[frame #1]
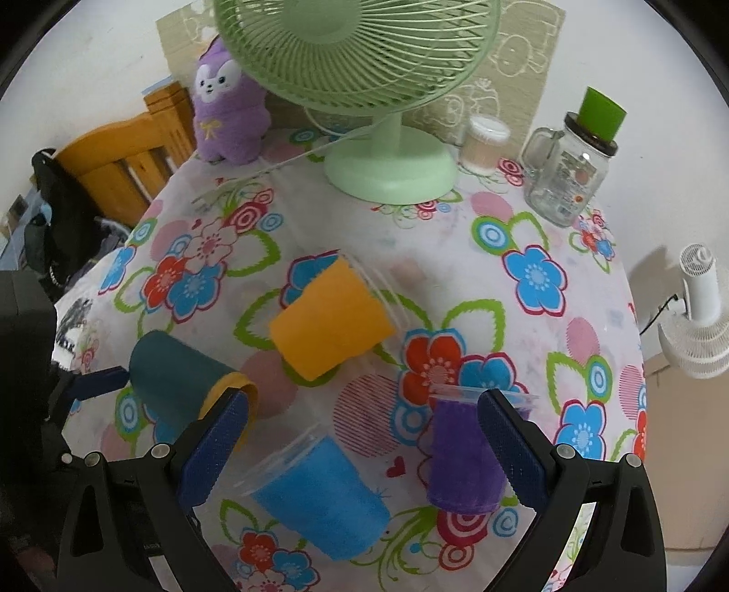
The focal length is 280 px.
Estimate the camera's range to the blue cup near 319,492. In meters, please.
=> It's roughly 0.126m from the lens.
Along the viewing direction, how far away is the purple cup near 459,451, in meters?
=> About 0.140m from the camera.
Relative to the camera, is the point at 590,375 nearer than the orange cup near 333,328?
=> No
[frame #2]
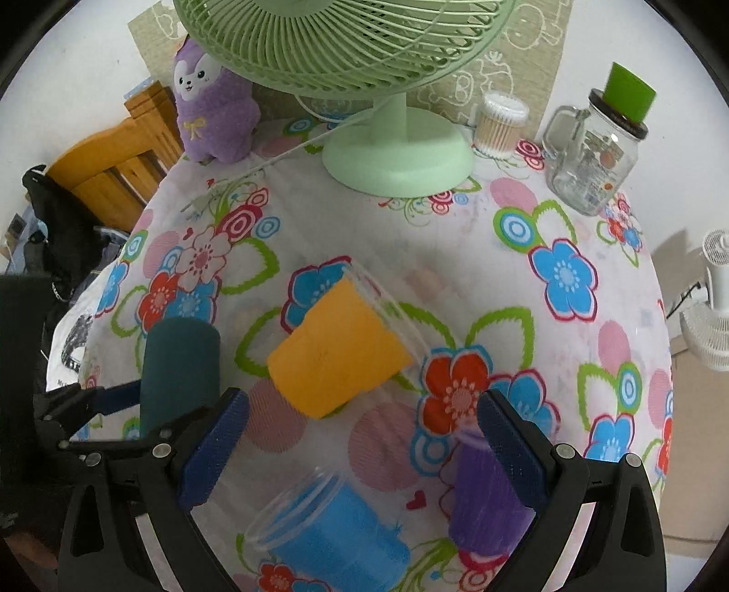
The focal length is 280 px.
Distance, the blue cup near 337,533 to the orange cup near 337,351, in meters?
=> Looks like 0.098m.
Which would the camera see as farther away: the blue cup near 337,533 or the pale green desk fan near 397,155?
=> The pale green desk fan is the farther one.
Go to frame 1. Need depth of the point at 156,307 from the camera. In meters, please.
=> Approximately 0.247m.
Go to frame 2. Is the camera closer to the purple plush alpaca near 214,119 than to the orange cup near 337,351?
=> No
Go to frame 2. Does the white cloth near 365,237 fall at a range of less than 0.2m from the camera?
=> No
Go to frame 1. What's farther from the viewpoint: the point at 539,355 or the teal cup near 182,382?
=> The point at 539,355 is the more distant one.
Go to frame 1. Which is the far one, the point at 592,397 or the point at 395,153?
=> The more distant is the point at 395,153.
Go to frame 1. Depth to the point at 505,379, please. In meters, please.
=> It's roughly 0.213m from the lens.
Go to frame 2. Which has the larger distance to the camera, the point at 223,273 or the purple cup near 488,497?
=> That's the point at 223,273.
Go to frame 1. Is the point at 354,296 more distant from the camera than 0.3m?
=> No
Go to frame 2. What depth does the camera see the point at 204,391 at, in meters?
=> Estimated at 0.167m.
